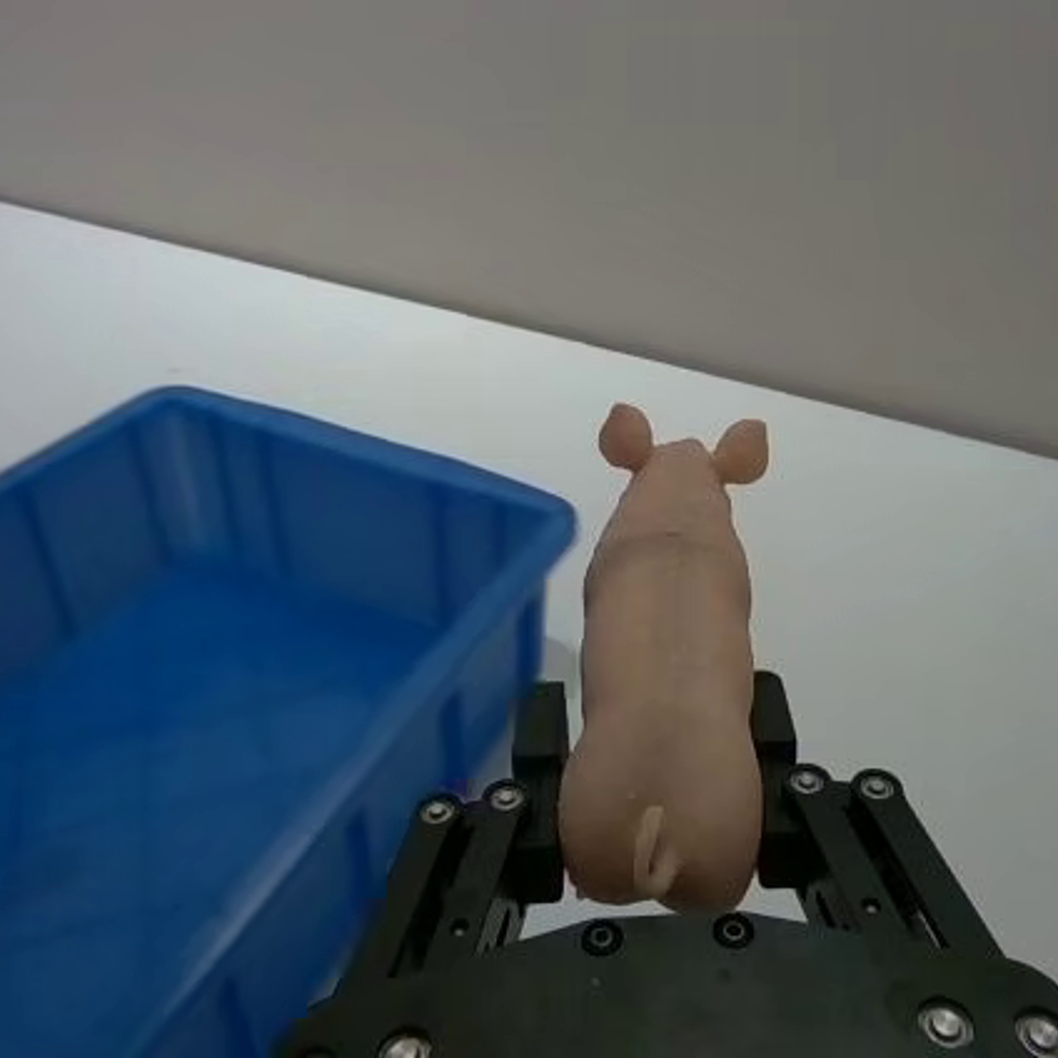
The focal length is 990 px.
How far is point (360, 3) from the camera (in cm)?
53.5
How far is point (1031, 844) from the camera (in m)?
0.31
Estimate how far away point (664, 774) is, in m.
0.14
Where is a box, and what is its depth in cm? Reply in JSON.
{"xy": [205, 422], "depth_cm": 36.4}
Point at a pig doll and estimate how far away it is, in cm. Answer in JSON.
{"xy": [667, 637], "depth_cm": 15.6}
